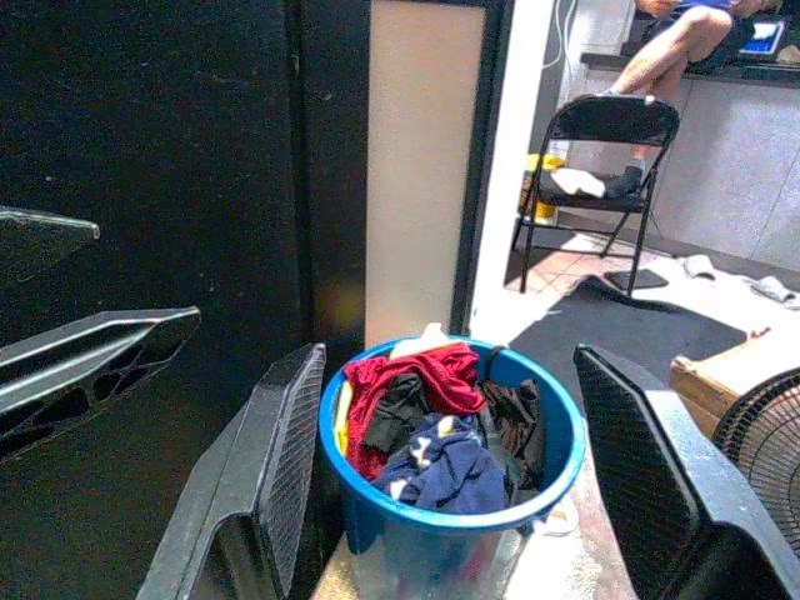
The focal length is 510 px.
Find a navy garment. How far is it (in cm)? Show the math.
Pixel: (445, 474)
Endpoints: (395, 455), (502, 473)
Size in pixels = √((502 - 395)² + (473 - 455)²) = 109 px
Real size ≈ 12.9 cm
Depth = focal length · real size / size in pixels = 510 · 12.9 / 109 = 60.4 cm
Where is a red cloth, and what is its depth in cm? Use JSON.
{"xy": [445, 369], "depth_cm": 63.9}
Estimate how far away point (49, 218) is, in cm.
17.9
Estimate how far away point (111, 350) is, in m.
0.14
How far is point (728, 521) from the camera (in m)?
0.07
